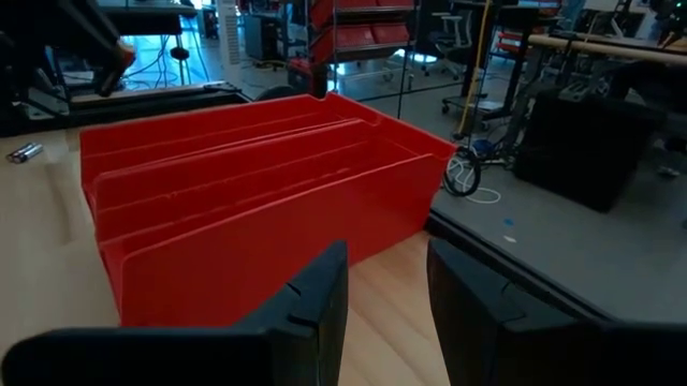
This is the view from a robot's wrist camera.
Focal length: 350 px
- In the actual world, the spot at (x=280, y=149) is how far from the spot at (x=295, y=76)?
- ~3.41 m.
- How much farther than the spot at (x=500, y=189) is the spot at (x=295, y=76) from the camera?
- ~1.18 m.
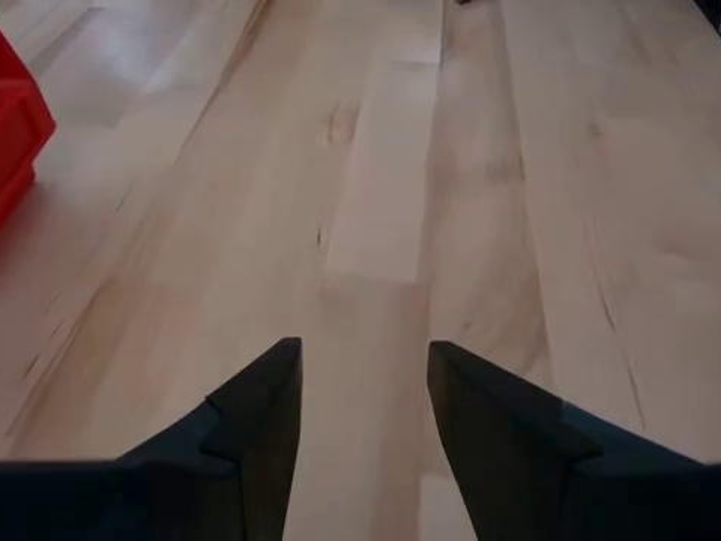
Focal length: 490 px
- In the actual world, the spot at (x=343, y=358) is how far from the spot at (x=385, y=314)?
- ~0.03 m.
